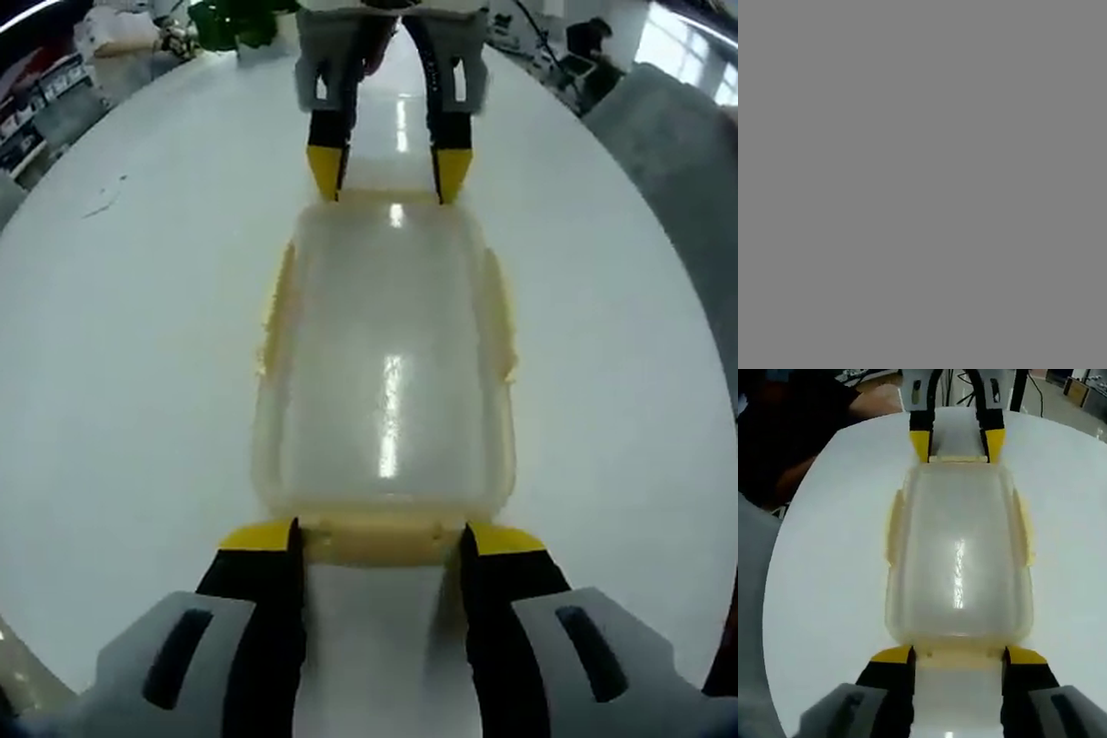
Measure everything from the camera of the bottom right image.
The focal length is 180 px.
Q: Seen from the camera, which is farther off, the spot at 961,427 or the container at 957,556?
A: spot at 961,427
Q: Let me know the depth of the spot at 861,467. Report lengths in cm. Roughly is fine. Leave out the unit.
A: 21
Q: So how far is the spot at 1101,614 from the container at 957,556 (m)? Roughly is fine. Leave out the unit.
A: 0.15
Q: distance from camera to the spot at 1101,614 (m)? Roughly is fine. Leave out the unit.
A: 0.09
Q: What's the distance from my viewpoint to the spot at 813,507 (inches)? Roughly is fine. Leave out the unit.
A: 8
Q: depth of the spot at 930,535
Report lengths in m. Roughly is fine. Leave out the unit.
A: 0.14
